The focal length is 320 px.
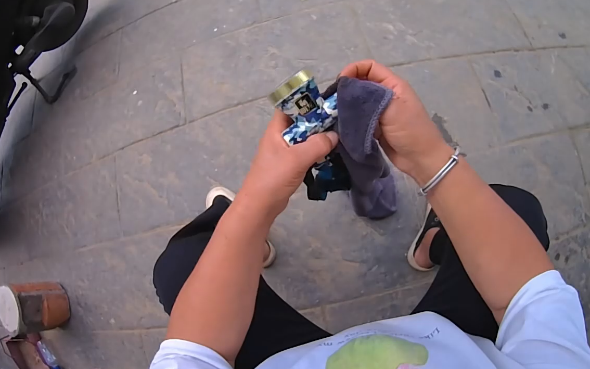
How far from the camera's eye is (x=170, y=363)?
0.28 m

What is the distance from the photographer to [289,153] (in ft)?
0.96

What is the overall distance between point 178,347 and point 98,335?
0.86 metres

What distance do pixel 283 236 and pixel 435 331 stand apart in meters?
0.54

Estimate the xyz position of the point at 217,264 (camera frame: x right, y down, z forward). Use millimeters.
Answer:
(-76, 78, 303)

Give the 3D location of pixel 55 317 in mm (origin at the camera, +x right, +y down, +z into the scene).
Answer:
(-844, 456, 822)

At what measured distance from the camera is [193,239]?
1.422 feet

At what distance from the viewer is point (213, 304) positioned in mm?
306

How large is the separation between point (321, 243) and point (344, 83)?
58.3 cm

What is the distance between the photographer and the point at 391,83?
0.29 meters

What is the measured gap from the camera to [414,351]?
0.896ft

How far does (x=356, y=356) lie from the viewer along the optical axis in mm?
292

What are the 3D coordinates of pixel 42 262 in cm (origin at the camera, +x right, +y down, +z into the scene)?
(-97.2, 28.7, 92.4)

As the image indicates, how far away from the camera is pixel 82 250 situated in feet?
3.06

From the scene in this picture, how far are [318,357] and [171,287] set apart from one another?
8.59 inches

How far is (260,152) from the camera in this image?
1.029ft
